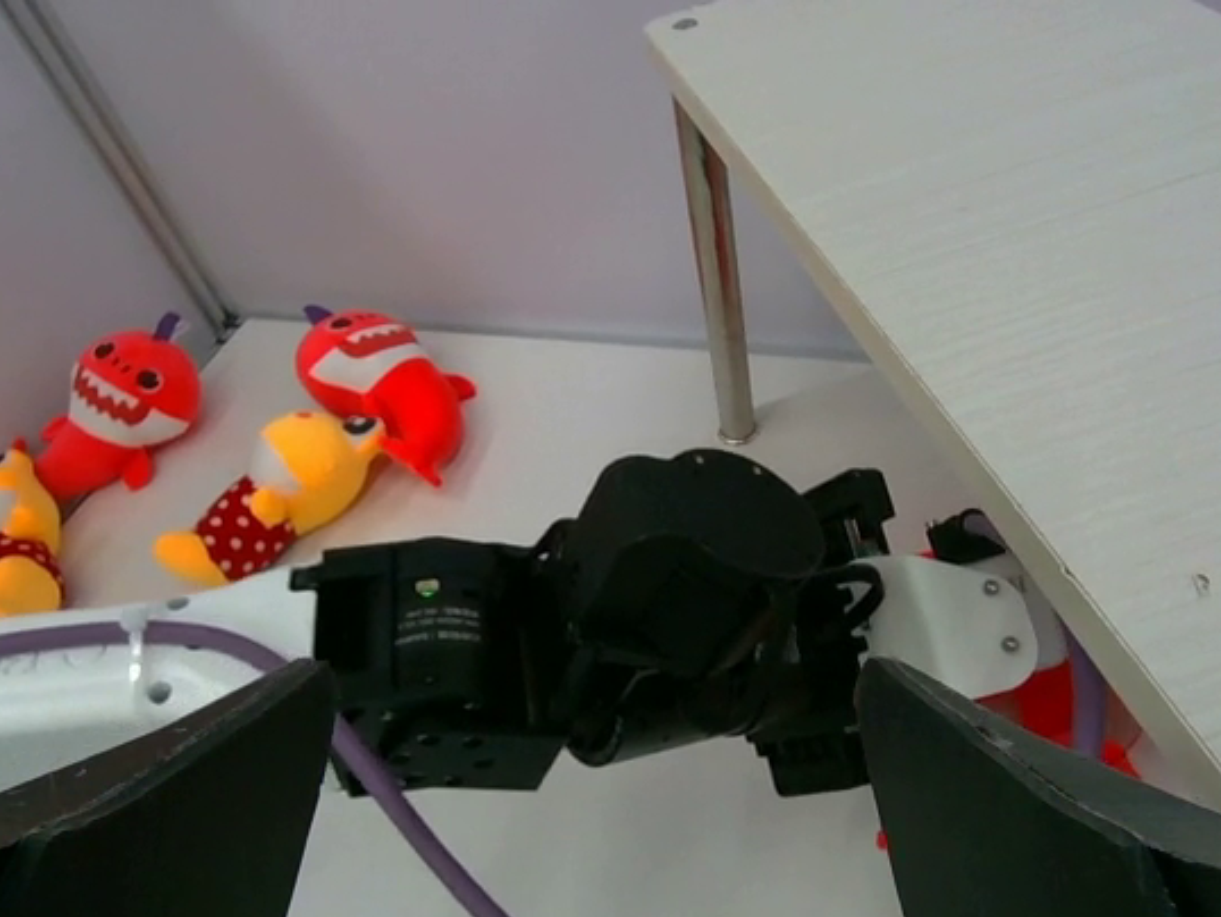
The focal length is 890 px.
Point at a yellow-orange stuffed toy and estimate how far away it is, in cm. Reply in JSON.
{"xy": [314, 455], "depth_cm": 72.7}
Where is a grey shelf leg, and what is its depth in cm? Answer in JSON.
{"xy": [709, 191], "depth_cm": 50.8}
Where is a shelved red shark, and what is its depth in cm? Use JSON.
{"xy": [132, 384], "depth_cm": 83.7}
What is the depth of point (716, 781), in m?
0.557
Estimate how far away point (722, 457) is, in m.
0.286
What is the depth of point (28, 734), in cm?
26.4
